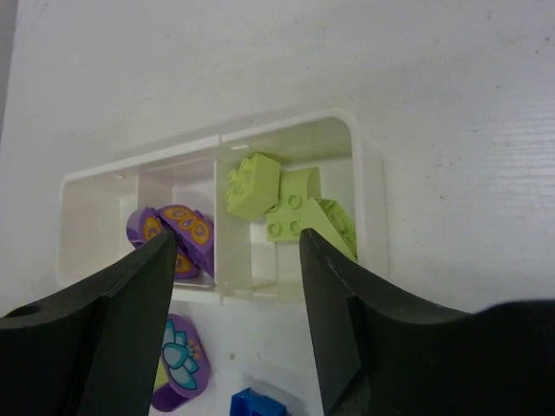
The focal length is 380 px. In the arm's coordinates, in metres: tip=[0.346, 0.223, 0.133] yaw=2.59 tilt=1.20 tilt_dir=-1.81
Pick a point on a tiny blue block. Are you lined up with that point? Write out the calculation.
Tiny blue block: pixel (252, 401)
Where the gripper would land if it went straight down: (353, 249)
Offset right in the image: about -0.075 m
Offset up in the image: about -0.096 m
Image right, in the arm's axes = (cos(yaw), sin(yaw)) = (cos(2.59), sin(2.59)) = (-0.852, 0.524)
Image up, in the arm's axes = (-sin(yaw), cos(yaw)) = (-0.524, -0.852)
Move = offset right * image right + offset up * image up = -0.075 * (-0.852, 0.524) + (-0.096) * (-0.524, -0.852) = (0.114, 0.042) m
Target = tip + move = (0.346, 0.223) + (0.114, 0.042) = (0.460, 0.265) m
Distance to move = sqrt(0.114^2 + 0.042^2) = 0.121 m
Lined up (within 0.02 m)? 0.121 >= 0.02, so no
